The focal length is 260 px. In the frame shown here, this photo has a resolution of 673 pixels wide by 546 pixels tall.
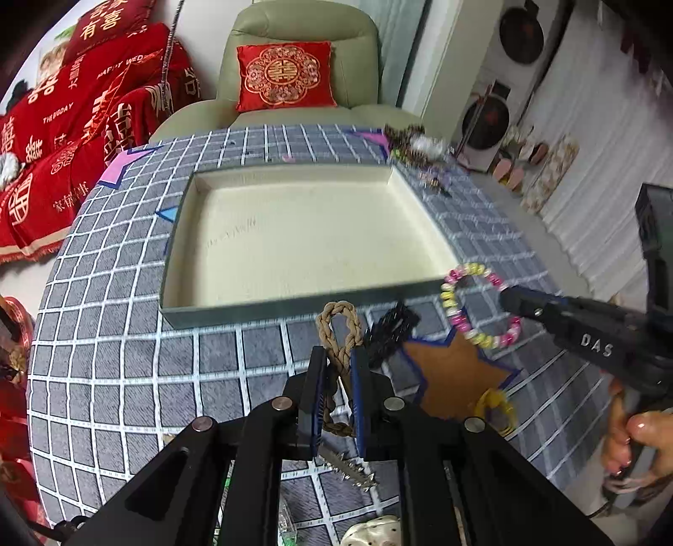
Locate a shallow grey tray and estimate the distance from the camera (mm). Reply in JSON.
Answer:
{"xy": [236, 306], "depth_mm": 187}

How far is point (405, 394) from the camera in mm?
202

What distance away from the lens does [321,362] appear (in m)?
0.102

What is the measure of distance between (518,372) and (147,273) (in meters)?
0.417

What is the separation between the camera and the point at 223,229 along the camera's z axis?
0.268 metres

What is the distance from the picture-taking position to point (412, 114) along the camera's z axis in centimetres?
83.0

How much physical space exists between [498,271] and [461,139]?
1521 mm

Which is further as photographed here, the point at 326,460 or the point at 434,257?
the point at 434,257

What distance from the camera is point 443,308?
26.0 cm

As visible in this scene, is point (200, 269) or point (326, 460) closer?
point (326, 460)

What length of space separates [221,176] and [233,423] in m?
0.320

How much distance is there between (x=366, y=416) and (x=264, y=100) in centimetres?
110.0

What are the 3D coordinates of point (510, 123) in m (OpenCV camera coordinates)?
(1.374, -1.324, 1.434)

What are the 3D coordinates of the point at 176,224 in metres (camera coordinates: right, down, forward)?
(-0.168, -0.065, 0.222)

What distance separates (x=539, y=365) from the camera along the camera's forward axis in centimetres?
23.5

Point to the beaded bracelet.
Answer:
(452, 308)

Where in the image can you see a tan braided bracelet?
(338, 325)

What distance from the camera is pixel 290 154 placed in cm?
39.1

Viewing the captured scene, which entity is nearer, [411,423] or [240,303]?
[411,423]

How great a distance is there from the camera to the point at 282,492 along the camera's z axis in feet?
0.463
